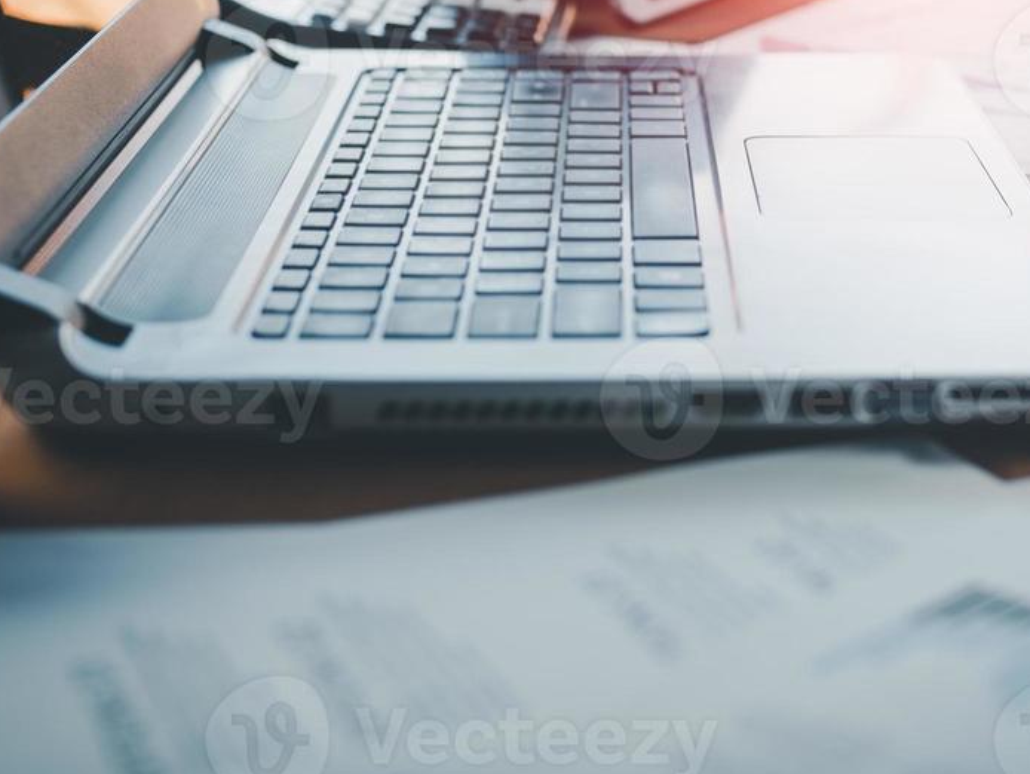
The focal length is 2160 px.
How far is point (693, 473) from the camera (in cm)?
46.8
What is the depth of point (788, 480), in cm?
46.6
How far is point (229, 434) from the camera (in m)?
0.47
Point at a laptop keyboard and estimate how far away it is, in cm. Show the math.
Location: (500, 211)
Edges: (287, 250), (692, 180)
Apparent size = sqrt((692 - 287)**2 + (250 - 180)**2) = 411 px
True size ~ 10.6 cm
Distance = focal length * true size / apparent size = 2160 * 10.6 / 411 = 55.7 cm
